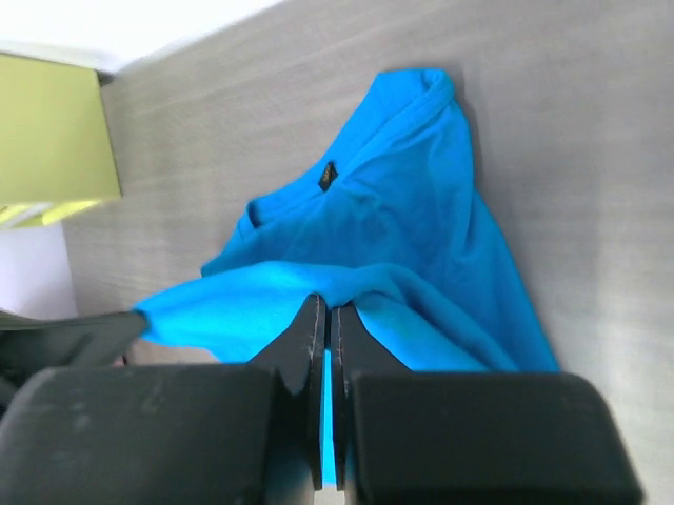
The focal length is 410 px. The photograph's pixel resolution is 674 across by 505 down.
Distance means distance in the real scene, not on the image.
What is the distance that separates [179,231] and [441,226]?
0.953ft

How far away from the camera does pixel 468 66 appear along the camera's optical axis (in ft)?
0.691

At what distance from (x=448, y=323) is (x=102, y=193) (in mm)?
442

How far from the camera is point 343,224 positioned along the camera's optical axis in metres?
0.251

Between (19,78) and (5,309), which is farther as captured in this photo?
(5,309)

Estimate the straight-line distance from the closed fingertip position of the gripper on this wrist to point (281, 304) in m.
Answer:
0.027

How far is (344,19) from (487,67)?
0.099 metres

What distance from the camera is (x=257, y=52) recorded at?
0.304 m

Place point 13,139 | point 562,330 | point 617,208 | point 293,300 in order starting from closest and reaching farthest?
1. point 293,300
2. point 617,208
3. point 562,330
4. point 13,139

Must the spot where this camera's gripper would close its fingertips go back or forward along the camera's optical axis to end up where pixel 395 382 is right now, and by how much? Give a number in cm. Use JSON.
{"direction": "back", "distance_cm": 11.5}

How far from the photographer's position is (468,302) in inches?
8.52

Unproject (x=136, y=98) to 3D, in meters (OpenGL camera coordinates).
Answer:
(-0.211, 0.161, -0.427)

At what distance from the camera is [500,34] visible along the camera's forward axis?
198 mm

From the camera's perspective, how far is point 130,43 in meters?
0.386

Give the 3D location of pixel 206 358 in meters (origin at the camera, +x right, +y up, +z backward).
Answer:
(-0.134, -0.109, -0.420)

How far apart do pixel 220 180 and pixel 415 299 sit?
244 mm

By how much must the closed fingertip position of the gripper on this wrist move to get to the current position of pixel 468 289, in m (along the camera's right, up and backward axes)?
(0.071, -0.002, -0.067)

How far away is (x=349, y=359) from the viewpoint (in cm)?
8.4

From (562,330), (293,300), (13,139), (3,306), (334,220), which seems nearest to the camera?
(293,300)

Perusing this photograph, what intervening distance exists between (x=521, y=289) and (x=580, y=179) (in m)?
0.059

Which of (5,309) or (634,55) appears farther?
(5,309)

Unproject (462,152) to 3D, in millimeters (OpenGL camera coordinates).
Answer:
(64, 51, -211)

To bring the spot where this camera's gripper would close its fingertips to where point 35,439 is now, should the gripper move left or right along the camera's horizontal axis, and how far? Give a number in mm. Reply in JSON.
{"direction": "left", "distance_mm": 20}

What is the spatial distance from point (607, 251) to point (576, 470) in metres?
0.189

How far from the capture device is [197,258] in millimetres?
403

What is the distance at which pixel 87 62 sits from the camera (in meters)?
0.438

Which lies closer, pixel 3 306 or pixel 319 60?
pixel 319 60
